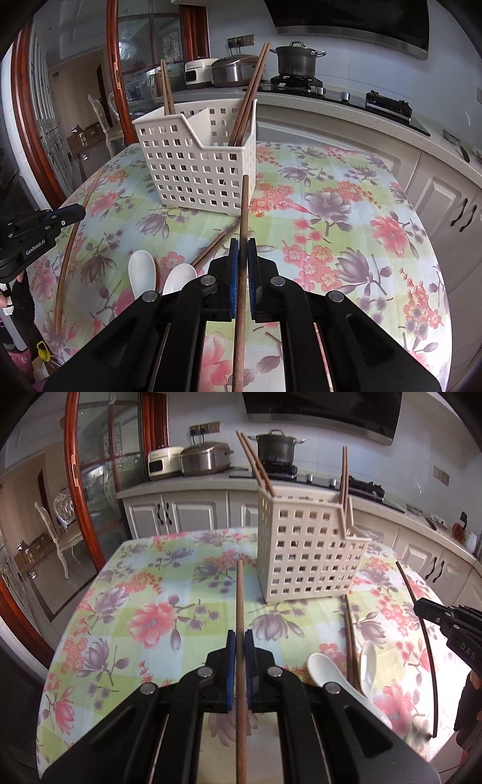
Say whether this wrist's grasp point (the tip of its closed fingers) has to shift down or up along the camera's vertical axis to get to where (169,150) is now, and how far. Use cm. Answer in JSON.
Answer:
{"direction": "up", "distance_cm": 9.8}

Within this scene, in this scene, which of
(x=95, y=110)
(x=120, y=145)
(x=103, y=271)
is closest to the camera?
(x=103, y=271)

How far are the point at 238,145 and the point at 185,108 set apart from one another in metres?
0.11

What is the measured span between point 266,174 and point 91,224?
1.162 feet

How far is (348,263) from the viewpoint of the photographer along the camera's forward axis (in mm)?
193

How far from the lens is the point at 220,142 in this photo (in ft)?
0.91

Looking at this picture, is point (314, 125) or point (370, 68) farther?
point (370, 68)

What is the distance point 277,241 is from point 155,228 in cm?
17.7

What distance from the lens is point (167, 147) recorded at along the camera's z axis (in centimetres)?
21.4

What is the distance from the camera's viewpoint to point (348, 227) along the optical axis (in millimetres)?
237

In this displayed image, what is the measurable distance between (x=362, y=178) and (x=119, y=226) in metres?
0.47

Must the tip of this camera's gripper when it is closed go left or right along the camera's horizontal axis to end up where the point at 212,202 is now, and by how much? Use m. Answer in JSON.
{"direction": "left", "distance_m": 0.042}

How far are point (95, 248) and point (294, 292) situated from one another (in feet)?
0.99

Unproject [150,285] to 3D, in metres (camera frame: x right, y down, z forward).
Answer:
(-0.102, 0.097, 0.174)

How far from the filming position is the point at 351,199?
0.931ft

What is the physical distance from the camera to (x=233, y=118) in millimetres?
249

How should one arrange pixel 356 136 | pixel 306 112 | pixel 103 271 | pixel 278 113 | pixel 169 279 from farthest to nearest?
pixel 278 113 > pixel 306 112 > pixel 356 136 > pixel 103 271 > pixel 169 279

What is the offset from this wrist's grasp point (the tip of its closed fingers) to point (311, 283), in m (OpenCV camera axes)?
(0.075, 0.057, 0.051)

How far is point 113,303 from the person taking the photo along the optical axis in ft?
0.52

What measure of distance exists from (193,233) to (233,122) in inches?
6.56

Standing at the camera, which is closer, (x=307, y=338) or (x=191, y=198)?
(x=307, y=338)

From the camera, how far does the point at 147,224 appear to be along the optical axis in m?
0.26

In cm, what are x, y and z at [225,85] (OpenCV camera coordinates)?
(-9.8, -68.1, 96.7)

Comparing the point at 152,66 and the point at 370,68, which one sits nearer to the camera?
the point at 370,68

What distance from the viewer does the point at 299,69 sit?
0.68 m

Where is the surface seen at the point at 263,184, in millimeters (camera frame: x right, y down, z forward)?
(38, -27, 329)

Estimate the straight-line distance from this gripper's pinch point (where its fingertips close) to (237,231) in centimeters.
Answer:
11.9
